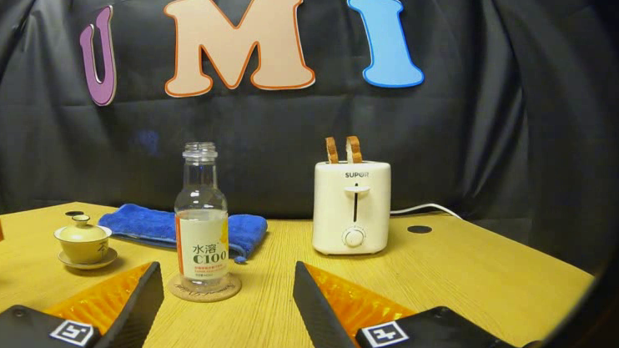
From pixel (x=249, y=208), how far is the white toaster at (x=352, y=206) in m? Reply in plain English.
roughly 0.343 metres

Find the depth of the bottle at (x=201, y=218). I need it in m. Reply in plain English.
Somewhere near 0.273 metres.

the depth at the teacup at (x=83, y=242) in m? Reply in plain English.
The camera is 0.255 metres from the teacup at (x=83, y=242).

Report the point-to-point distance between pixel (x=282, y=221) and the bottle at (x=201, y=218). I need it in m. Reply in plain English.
Roughly 0.419 metres.

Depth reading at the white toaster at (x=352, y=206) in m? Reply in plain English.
0.417 metres or so.

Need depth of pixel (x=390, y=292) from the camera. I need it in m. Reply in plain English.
Estimated at 0.313 metres.

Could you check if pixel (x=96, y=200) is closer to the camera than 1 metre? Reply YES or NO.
YES.

